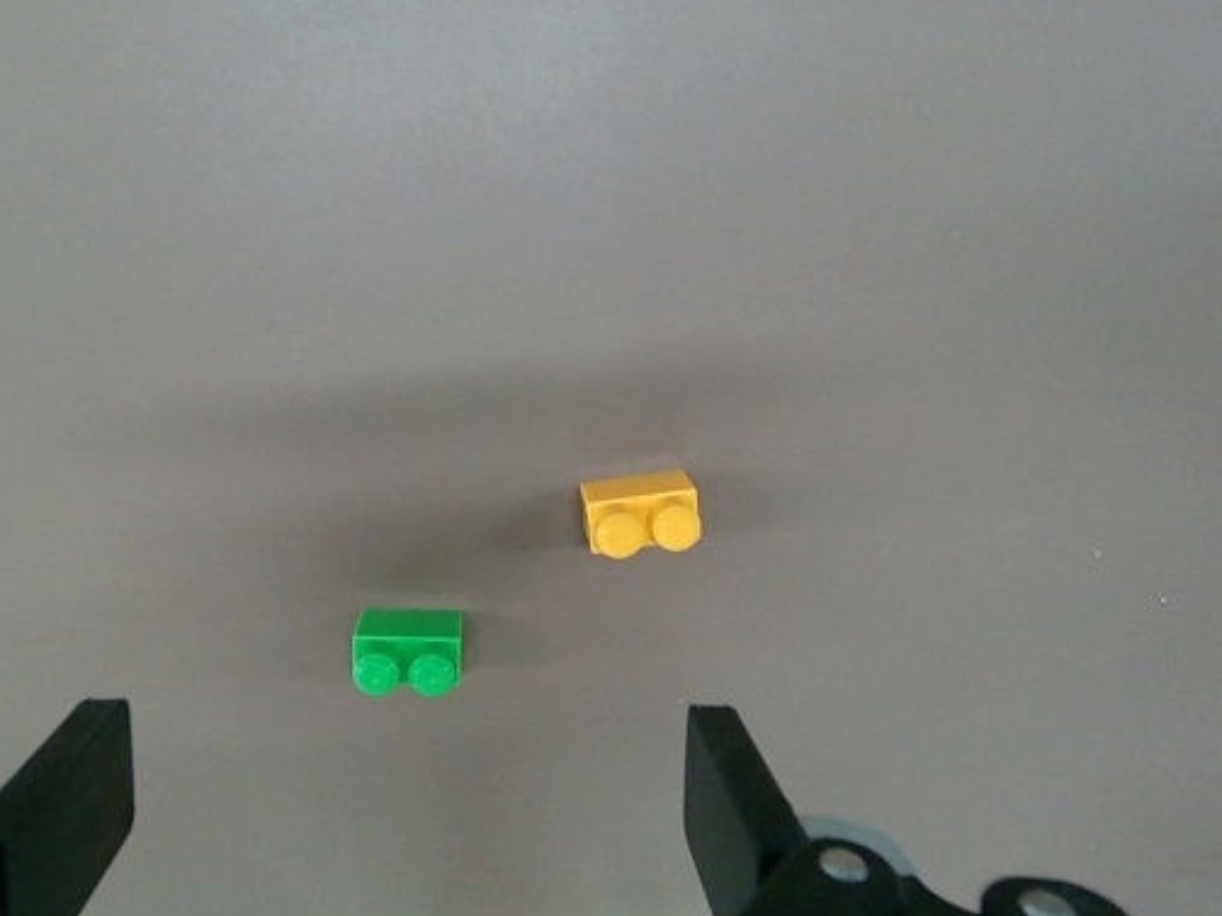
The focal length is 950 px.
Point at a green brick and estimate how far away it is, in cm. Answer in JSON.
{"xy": [409, 652], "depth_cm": 54.4}
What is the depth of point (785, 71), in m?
0.511
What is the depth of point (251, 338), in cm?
54.4
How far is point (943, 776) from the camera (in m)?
0.597
